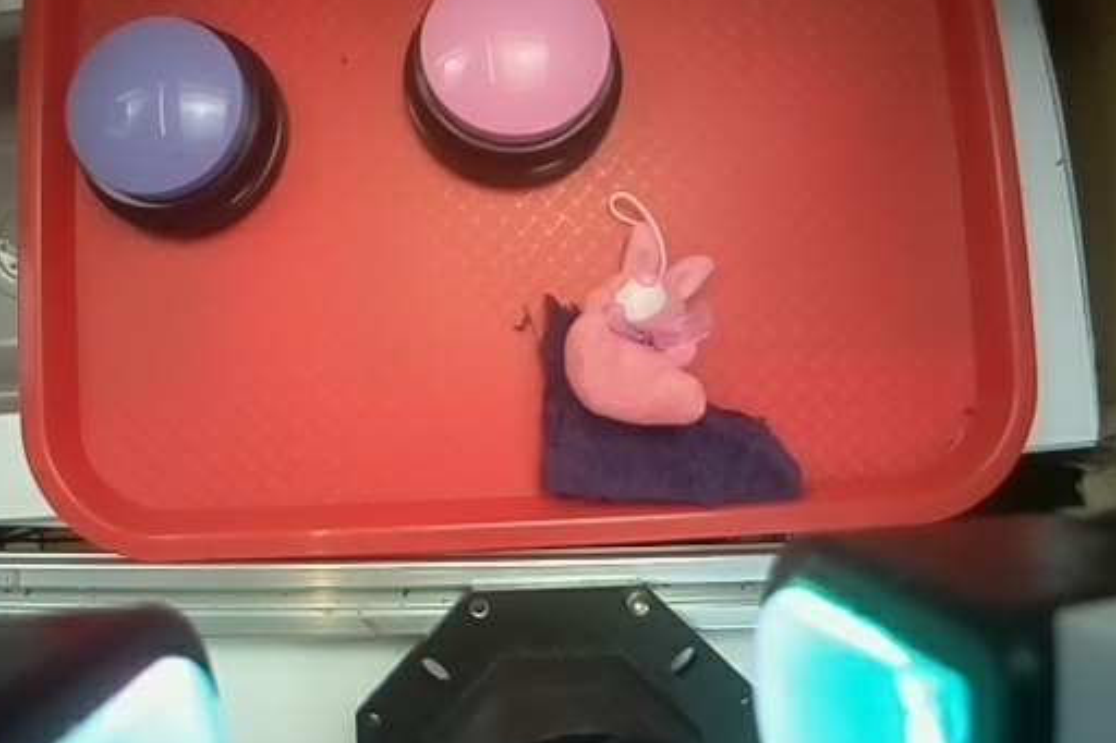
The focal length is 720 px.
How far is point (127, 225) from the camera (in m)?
0.29
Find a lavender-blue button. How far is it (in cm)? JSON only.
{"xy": [168, 120], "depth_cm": 26.1}
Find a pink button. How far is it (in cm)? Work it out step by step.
Location: (513, 64)
Opposite edges: (415, 54), (613, 54)
Size in the image = 613 - 415 = 198 px
Actual size: about 7.4 cm
Depth = focal length * actual size / size in the image = 720 * 7.4 / 198 = 26.9 cm
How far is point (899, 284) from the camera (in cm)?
29.9
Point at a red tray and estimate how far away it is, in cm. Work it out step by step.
Location: (269, 382)
Opposite edges: (21, 212), (1019, 202)
Size in the image = sqrt((1019 - 21)^2 + (212 - 202)^2) = 998 px
Actual size: about 41.0 cm
Depth = focal length * actual size / size in the image = 720 * 41.0 / 998 = 29.6 cm
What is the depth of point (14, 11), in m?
0.29
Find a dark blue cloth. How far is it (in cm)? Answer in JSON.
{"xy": [663, 449], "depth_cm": 27.4}
